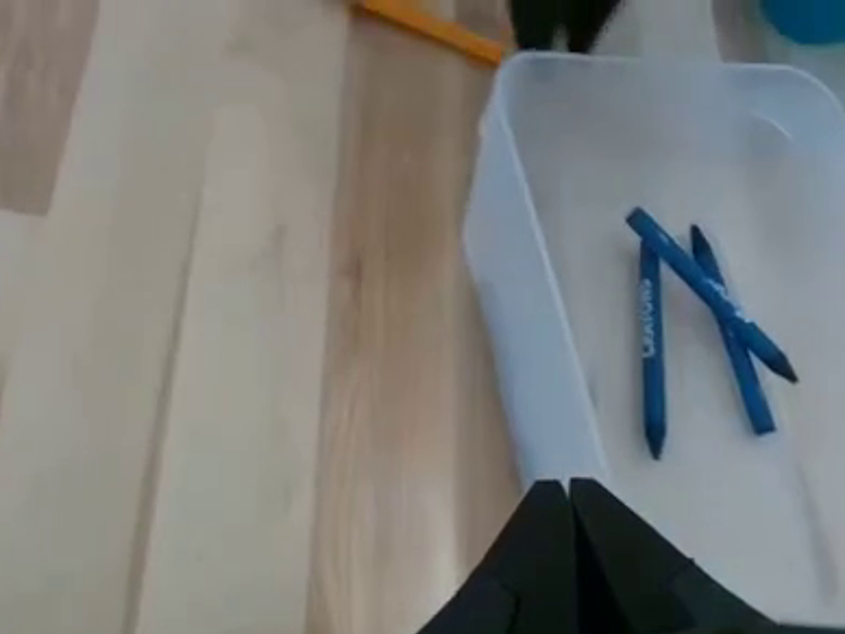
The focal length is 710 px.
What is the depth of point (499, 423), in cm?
23.7
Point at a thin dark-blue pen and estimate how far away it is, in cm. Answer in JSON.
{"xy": [652, 312], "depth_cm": 26.5}
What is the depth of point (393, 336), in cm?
23.8
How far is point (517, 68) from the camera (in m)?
0.261
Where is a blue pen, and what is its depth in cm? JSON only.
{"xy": [643, 225], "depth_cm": 27.4}
